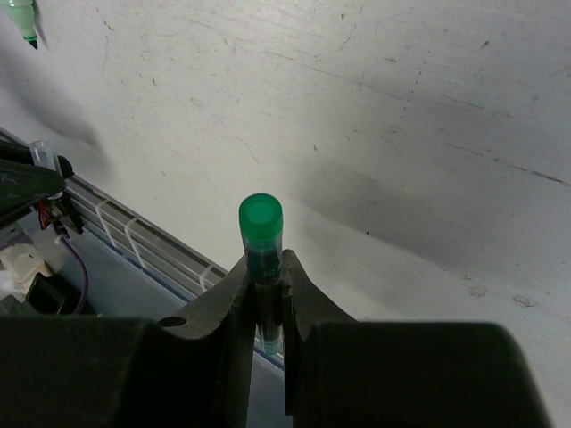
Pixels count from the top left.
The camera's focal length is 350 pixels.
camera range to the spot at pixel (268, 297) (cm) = 11.4
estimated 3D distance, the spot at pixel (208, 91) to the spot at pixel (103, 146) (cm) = 14.2
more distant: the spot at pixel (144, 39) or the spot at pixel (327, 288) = spot at pixel (327, 288)
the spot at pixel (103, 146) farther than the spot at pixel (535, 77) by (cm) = 17.2
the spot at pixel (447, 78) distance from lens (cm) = 9.8
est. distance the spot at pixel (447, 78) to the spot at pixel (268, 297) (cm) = 8.5
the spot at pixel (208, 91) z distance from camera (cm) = 15.8
